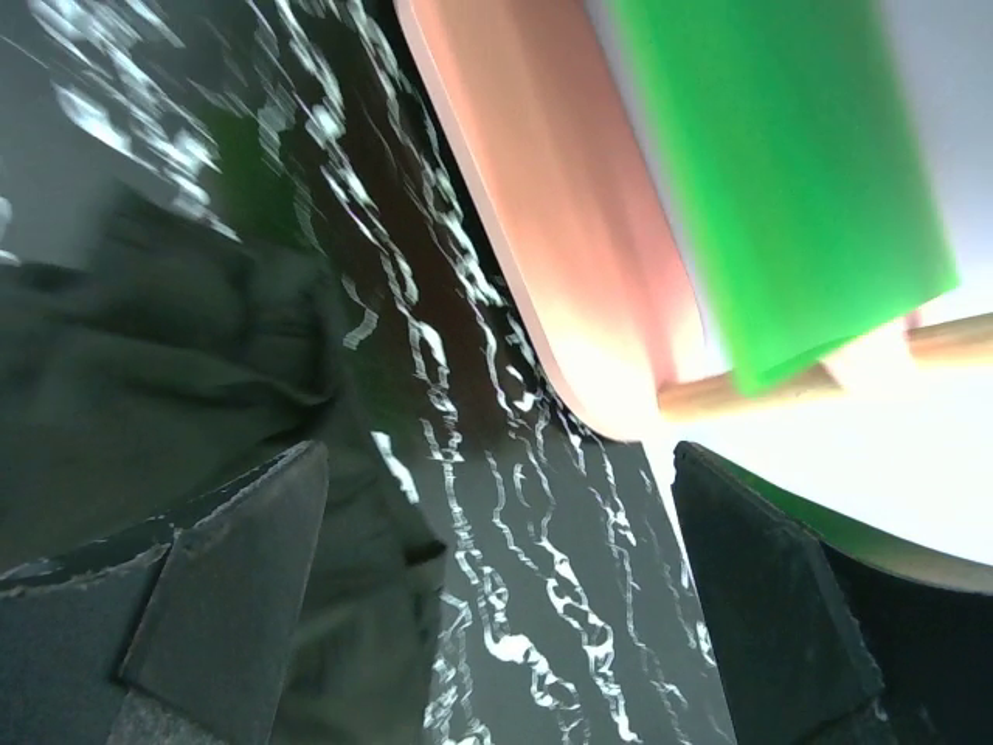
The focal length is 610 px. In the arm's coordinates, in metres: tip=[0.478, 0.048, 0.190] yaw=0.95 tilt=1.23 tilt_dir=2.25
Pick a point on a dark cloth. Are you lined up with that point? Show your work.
Dark cloth: pixel (163, 368)
Going straight down, the gripper lands at: (267, 502)
Error right in the picture ~ -0.052 m
Error up in the picture ~ 0.057 m
Picture right, in the arm's axes = (cos(yaw), sin(yaw)) = (cos(0.95), sin(0.95)) = (0.582, 0.813)
Picture up, in the arm's axes = (-sin(yaw), cos(yaw)) = (-0.813, 0.582)
Move = error right * picture right + error up * picture up = -0.052 * (0.582, 0.813) + 0.057 * (-0.813, 0.582) = (-0.077, -0.009) m
Goal = tip + move = (0.478, 0.048) + (-0.077, -0.009) = (0.401, 0.039) m
Length of the move = sqrt((-0.077)**2 + (-0.009)**2) = 0.078 m
Lined up (within 0.02 m)? 0.078 >= 0.02, so no
